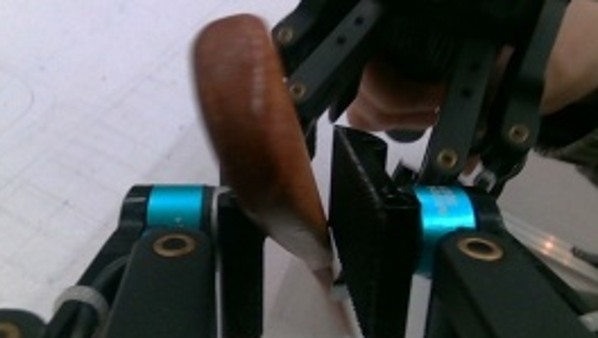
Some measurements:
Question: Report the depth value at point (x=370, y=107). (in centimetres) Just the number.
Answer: 22.3

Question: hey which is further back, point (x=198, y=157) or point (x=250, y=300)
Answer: point (x=198, y=157)

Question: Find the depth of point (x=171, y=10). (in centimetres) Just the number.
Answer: 39.4

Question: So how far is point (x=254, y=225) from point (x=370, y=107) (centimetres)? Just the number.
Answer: 15.3

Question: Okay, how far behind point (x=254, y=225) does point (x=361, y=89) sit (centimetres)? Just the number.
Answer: 13.8

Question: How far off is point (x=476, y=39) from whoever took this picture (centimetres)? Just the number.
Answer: 17.1

